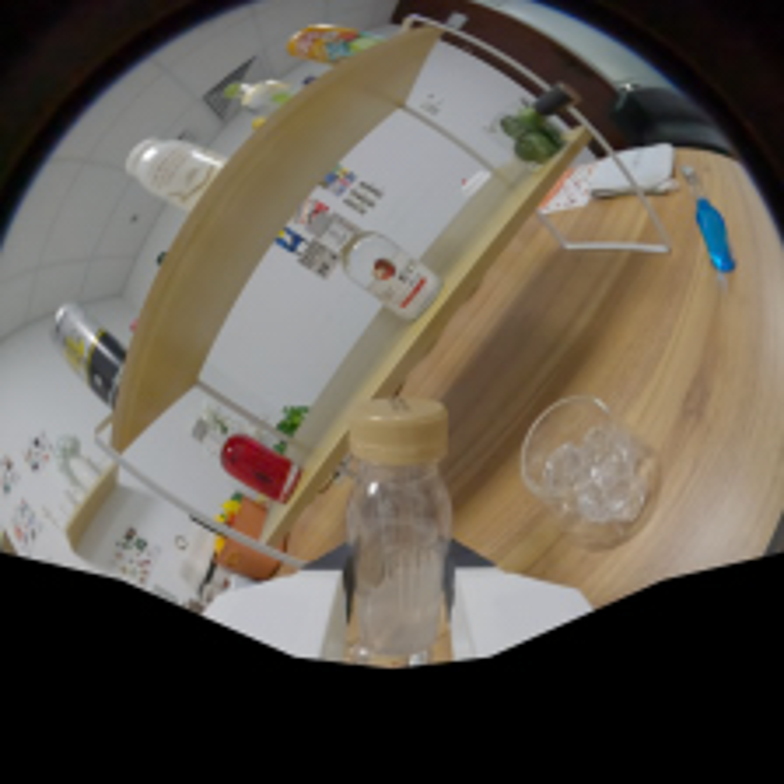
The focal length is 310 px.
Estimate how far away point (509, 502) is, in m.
0.25
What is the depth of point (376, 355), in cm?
24.7
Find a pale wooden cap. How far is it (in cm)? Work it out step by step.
Position in the image: (390, 432)
Edge pixels: (351, 432), (446, 432)
Size in pixels = 446 − 351 = 95 px
True size ≈ 2.9 cm
Depth = focal length × true size ÷ size in pixels = 310 × 2.9 ÷ 95 = 9.5 cm
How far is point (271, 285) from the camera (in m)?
1.81
